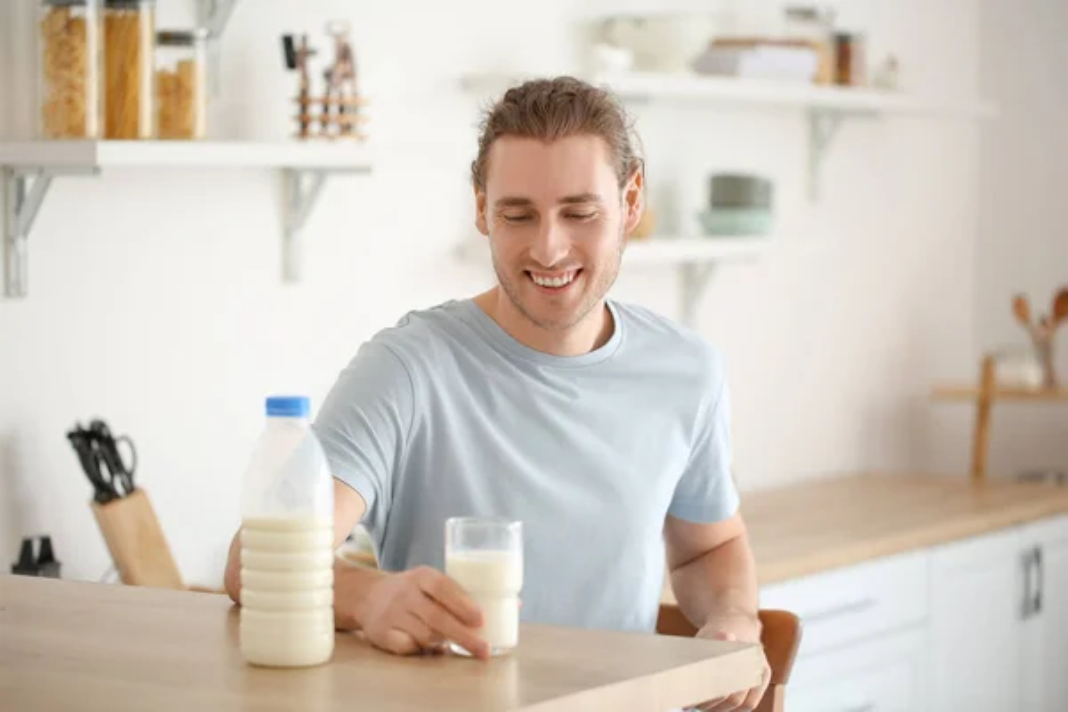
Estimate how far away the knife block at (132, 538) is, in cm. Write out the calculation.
Edges: (136, 489), (176, 589)
Physical span parallel to the image plane ≈ 17.4 cm
Span in pixels = sqrt((176 - 136)^2 + (589 - 489)^2) = 108 px
Focal length ≈ 1860 px
Distance from the camera = focal length * physical span / span in pixels = 1860 * 17.4 / 108 = 299.7 cm
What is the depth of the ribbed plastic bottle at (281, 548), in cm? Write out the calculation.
Edges: (286, 396), (286, 667)
Physical span parallel to the image plane ≈ 24.2 cm
Span in pixels = 667 - 396 = 271 px
Distance from the camera = focal length * physical span / span in pixels = 1860 * 24.2 / 271 = 166.1 cm
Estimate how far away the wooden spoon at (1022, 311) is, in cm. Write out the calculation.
Edges: (1017, 294), (1024, 325)
Physical span parallel to the image plane ≈ 8.7 cm
Span in pixels = sqrt((1024 - 1017)^2 + (325 - 294)^2) = 32 px
Distance from the camera = focal length * physical span / span in pixels = 1860 * 8.7 / 32 = 505.7 cm
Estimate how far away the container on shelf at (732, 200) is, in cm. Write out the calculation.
Edges: (700, 215), (772, 215)
Physical span parallel to the image plane ≈ 16.6 cm
Span in pixels = 772 - 700 = 72 px
Distance from the camera = focal length * physical span / span in pixels = 1860 * 16.6 / 72 = 428.8 cm
